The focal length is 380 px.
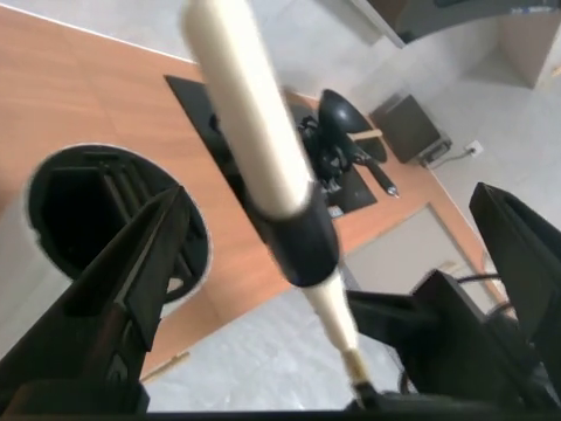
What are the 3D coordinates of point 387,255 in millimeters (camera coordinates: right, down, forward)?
(530, 222, 1836)

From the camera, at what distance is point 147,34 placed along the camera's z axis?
0.829 meters

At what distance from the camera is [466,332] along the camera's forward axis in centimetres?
18.0

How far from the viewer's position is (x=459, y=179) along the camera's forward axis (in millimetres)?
1844

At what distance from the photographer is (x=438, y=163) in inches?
74.26

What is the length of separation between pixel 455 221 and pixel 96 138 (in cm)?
161.9

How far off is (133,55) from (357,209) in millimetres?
706

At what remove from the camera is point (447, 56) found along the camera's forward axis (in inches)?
60.46

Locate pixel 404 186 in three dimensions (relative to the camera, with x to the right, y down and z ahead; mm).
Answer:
(520, -101, 1547)

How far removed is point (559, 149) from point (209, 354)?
5.730 ft

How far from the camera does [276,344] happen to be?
68.94 inches

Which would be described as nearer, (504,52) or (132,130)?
(132,130)

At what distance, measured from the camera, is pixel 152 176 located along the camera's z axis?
1.114 feet

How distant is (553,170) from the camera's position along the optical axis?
162.8 cm

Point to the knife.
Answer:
(253, 129)

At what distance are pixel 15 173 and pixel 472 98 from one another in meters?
1.880

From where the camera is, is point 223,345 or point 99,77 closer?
point 99,77

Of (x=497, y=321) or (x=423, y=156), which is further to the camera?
(x=423, y=156)
